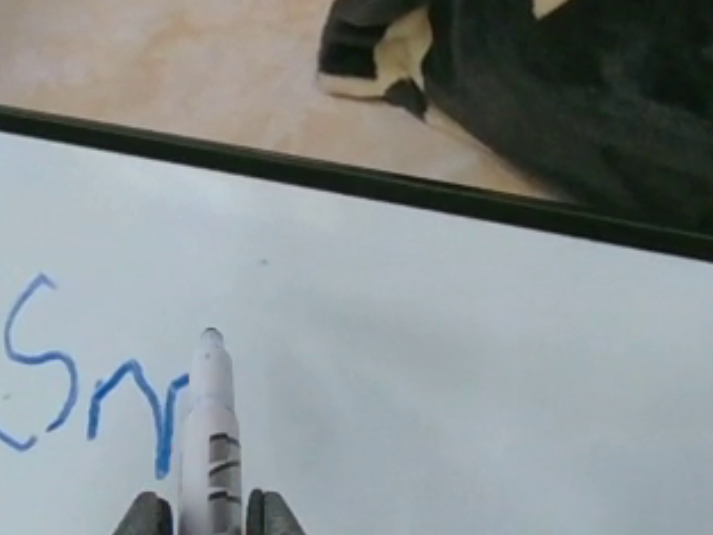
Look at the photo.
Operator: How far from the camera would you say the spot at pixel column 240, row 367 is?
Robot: 235 millimeters
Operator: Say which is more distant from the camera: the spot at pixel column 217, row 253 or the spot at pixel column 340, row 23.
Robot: The spot at pixel column 340, row 23
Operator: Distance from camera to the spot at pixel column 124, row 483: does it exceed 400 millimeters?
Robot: No
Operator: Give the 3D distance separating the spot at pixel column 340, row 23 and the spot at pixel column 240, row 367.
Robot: 267 millimeters
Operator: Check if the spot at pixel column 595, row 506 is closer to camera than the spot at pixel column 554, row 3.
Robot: Yes
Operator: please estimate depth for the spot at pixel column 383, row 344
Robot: 223 millimeters
